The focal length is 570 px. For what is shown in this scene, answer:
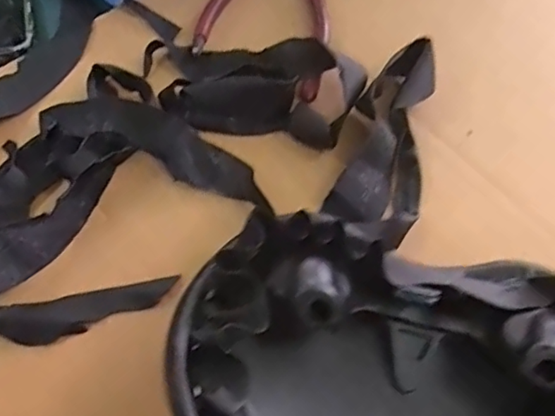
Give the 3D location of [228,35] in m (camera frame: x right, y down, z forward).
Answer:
(-0.030, -0.104, 0.341)

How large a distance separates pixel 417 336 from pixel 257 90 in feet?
0.481

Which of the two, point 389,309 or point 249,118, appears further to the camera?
point 249,118

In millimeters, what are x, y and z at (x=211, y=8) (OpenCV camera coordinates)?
(-40, -123, 346)

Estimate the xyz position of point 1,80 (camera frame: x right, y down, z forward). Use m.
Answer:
(-0.158, -0.074, 0.317)

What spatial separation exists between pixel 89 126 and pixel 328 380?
0.559 ft

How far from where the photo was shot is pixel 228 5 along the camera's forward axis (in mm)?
350

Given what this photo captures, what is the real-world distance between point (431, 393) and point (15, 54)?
0.946ft

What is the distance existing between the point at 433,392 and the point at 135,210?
16.2 cm

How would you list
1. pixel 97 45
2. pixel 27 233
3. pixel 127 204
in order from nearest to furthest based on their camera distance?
pixel 27 233, pixel 127 204, pixel 97 45

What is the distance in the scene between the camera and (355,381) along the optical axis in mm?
215

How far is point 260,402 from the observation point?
201mm

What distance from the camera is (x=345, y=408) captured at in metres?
0.209

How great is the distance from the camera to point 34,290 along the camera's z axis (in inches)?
10.07

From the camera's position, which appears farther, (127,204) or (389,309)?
(127,204)

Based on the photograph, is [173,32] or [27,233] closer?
[27,233]

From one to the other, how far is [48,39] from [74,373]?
0.683ft

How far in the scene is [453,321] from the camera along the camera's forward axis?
22.2 cm

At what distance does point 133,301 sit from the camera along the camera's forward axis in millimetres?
263

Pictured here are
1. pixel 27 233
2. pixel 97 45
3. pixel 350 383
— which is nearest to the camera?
pixel 350 383

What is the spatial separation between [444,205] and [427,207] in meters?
0.010

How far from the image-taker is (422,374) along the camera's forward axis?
0.219 meters

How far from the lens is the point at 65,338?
0.251 meters
